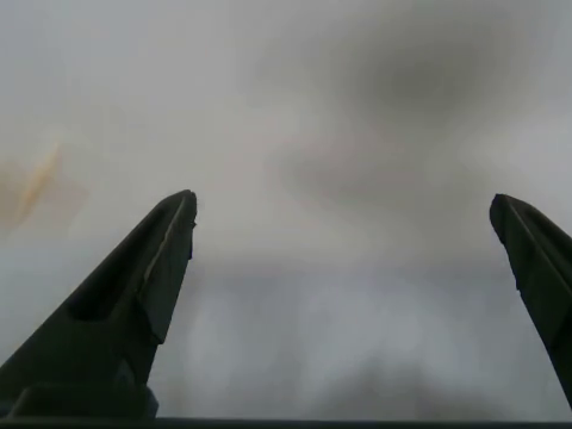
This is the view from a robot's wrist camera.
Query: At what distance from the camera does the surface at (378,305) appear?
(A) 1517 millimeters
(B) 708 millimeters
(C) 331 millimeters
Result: (B)
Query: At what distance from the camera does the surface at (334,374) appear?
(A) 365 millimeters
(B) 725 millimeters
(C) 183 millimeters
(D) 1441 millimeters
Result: (B)
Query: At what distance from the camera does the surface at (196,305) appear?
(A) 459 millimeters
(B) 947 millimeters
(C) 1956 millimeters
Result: (B)
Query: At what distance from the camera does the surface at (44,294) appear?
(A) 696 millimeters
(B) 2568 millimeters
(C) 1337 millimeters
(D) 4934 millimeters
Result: (A)
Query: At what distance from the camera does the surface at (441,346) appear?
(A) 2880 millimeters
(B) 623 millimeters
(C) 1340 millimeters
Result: (B)
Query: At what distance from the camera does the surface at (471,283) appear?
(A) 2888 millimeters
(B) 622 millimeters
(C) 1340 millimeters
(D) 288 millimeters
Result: (B)
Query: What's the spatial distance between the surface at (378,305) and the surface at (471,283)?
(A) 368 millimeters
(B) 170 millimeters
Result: (B)
